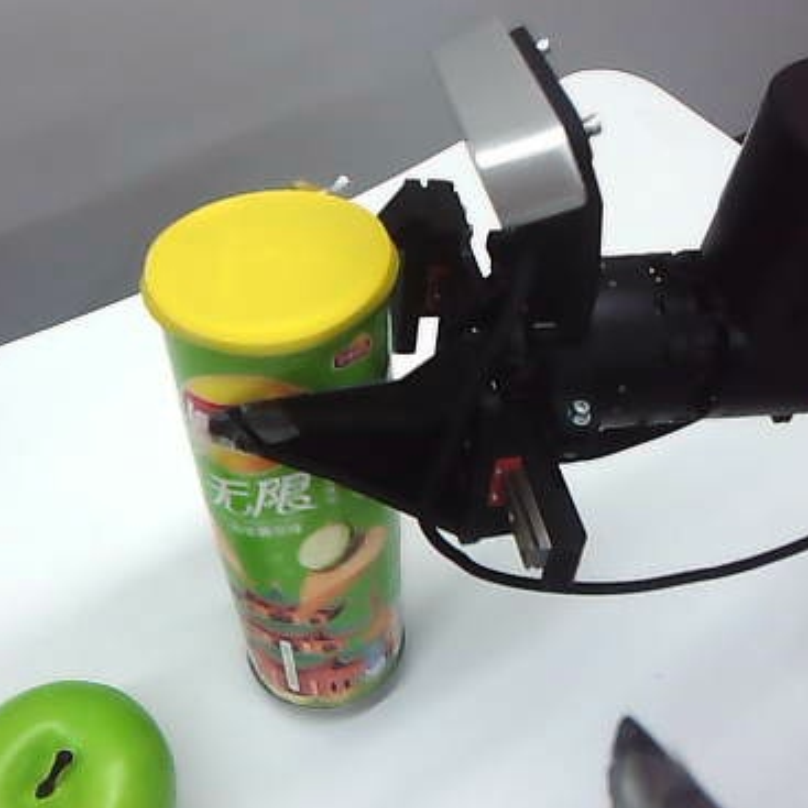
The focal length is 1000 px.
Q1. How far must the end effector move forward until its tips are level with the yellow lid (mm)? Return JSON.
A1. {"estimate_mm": 183}

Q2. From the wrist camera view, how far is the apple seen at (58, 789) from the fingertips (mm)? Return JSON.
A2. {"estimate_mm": 281}

